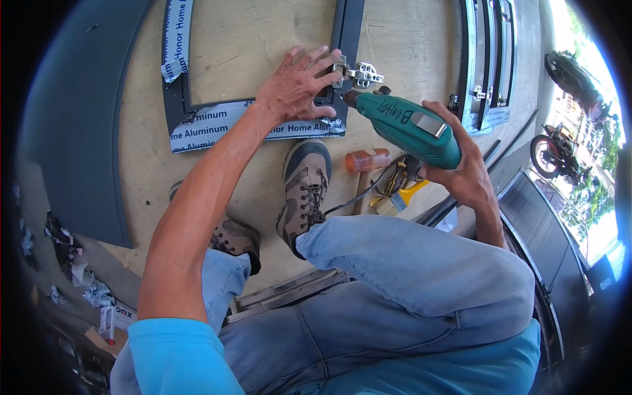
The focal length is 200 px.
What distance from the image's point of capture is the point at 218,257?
1.052 feet

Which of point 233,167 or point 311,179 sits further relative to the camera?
point 311,179

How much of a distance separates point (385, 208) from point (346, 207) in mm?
124

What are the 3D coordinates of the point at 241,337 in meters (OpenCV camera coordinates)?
(-0.132, 0.233, 0.249)

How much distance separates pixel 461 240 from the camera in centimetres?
19.1

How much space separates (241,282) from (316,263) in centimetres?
15.1

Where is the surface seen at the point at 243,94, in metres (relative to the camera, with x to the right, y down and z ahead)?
(-0.130, -0.164, 0.286)

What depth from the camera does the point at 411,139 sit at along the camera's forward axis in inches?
7.77

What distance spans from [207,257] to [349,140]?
1.207ft

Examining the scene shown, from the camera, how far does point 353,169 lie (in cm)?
41.4

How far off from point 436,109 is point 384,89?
8.6cm

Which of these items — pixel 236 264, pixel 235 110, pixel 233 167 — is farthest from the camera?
pixel 236 264

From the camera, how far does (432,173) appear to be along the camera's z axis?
0.224 meters

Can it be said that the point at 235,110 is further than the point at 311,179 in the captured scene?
No

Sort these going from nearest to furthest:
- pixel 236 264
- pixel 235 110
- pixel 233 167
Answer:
pixel 233 167
pixel 235 110
pixel 236 264

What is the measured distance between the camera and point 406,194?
1.859 ft

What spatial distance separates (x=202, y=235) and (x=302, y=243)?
21.9cm

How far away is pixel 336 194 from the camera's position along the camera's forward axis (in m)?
0.496

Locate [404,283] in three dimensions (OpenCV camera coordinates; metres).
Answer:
(0.098, 0.107, 0.211)

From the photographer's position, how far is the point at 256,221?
45.9 cm

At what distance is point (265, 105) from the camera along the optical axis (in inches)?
10.42

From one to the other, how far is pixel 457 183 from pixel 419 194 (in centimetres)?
50.0

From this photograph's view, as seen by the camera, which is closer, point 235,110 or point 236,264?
point 235,110
